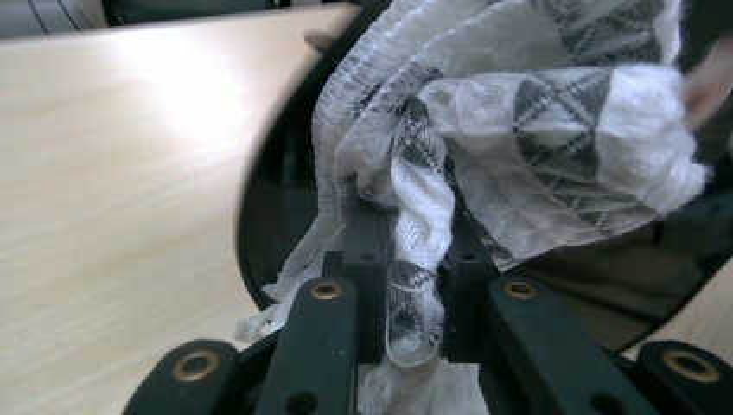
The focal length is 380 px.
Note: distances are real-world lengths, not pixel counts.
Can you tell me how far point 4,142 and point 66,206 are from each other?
79 millimetres

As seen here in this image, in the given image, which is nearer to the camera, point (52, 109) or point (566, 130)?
point (566, 130)

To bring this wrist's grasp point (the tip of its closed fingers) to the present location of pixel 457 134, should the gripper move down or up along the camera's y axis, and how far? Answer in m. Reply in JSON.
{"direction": "up", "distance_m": 0.024}

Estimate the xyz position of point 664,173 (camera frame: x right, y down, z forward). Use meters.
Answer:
(0.055, -0.006, 0.068)

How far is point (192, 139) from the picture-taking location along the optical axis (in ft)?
0.97

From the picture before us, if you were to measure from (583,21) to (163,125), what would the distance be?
1.012ft

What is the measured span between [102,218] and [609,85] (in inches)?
10.64

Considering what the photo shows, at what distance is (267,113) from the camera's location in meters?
0.34

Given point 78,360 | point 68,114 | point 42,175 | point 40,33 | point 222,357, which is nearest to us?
point 222,357

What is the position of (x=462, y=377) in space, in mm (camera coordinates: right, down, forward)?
(23, 41, 91)

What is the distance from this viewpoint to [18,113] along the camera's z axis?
10.98 inches

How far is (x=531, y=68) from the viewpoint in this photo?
83 mm

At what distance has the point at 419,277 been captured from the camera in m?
0.08

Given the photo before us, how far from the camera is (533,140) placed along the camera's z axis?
75mm

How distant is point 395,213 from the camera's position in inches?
3.72

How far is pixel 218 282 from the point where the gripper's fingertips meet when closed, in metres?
0.15

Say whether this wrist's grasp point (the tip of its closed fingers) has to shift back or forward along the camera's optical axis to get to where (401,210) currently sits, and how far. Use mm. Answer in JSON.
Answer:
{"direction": "back", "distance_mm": 24}

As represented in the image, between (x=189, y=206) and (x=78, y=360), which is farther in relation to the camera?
(x=189, y=206)

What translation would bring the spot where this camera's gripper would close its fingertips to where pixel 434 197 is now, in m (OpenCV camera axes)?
(0.006, -0.010, -0.028)

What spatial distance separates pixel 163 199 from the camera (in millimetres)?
254

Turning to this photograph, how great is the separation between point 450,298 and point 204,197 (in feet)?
0.74

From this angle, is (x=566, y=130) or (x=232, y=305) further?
(x=232, y=305)

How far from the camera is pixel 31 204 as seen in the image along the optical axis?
0.23m

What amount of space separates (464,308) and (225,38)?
42.7 cm

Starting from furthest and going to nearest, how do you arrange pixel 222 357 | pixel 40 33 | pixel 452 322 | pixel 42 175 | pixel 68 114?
pixel 40 33
pixel 68 114
pixel 42 175
pixel 452 322
pixel 222 357

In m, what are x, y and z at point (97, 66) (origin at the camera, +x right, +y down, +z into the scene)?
(-0.242, -0.127, 0.334)

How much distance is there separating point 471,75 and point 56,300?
0.767 feet
